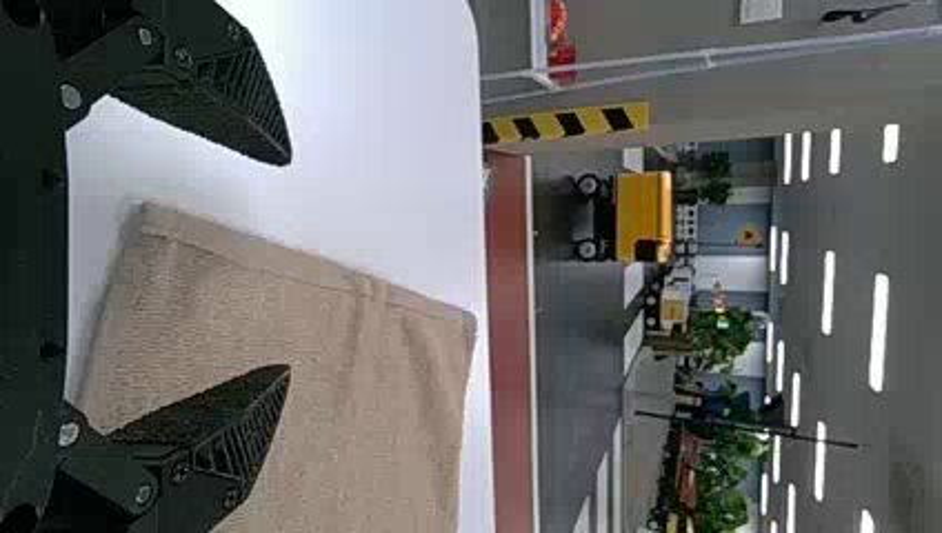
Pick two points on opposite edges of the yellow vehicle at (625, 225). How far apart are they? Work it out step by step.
Physical size ≈ 69.6 cm
Endpoints: (625, 174), (625, 260)
Apparent size = 260 - 174 = 86 px
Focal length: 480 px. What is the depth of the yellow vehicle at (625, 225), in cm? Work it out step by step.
Distance = focal length * physical size / apparent size = 480 * 69.6 / 86 = 388.5 cm
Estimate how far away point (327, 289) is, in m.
0.310
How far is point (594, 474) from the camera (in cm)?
485.7
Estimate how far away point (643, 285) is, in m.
8.138
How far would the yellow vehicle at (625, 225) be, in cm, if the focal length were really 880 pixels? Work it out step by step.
Distance = focal length * physical size / apparent size = 880 * 69.6 / 86 = 712.2 cm
